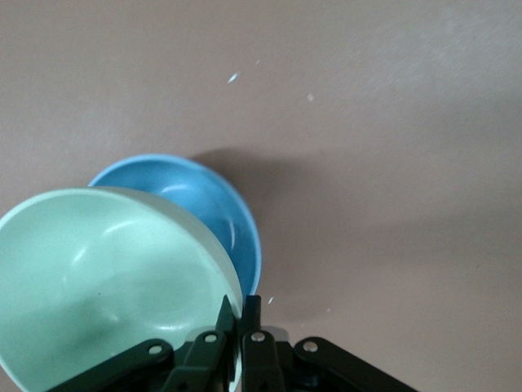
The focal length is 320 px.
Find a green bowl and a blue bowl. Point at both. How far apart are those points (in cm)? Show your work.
Green bowl: at (109, 269), depth ≈ 18.6 cm
Blue bowl: at (183, 181), depth ≈ 24.1 cm
Gap in the image plane ≈ 6.3 cm
Depth gap = 24.1 - 18.6 = 5.5 cm
Distance = √(gap in the image plane² + depth gap²) = √(6.3² + 5.5²) = 8.4 cm
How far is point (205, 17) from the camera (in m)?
0.226
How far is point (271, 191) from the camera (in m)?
0.249
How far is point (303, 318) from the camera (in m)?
0.271
